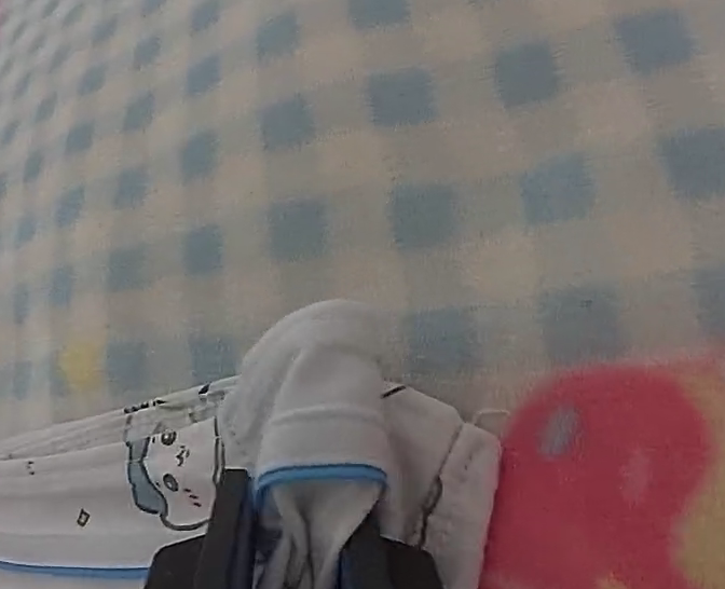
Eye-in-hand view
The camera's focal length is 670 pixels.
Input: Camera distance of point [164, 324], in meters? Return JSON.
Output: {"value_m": 0.169}
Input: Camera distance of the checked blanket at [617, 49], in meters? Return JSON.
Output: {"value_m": 0.127}
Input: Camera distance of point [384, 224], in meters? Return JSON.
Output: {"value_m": 0.144}
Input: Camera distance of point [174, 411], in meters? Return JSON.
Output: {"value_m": 0.154}
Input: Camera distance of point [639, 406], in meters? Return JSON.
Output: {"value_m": 0.108}
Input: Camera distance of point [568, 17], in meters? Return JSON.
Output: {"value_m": 0.135}
